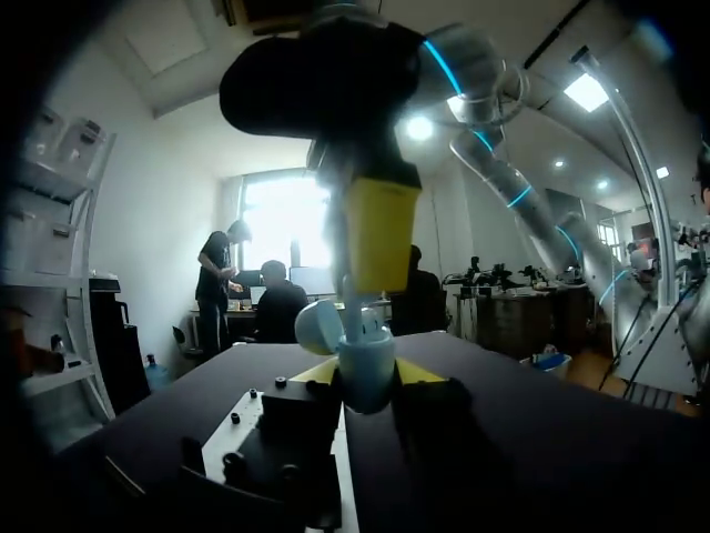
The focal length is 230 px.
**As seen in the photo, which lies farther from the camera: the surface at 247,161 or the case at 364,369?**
the surface at 247,161

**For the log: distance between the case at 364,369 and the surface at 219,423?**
0.27 meters

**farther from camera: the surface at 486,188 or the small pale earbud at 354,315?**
the surface at 486,188

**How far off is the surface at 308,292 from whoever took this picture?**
2.24 meters

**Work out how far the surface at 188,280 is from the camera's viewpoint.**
1.90 meters

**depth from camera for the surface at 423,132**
2.22 meters

